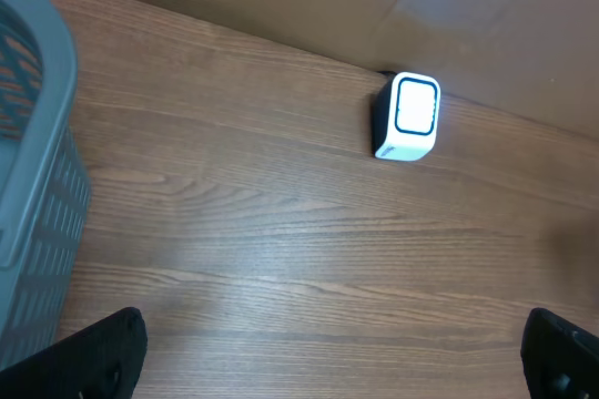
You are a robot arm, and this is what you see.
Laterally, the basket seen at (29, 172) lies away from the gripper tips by 16.2 cm left.
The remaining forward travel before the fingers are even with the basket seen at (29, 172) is 11.0 cm.
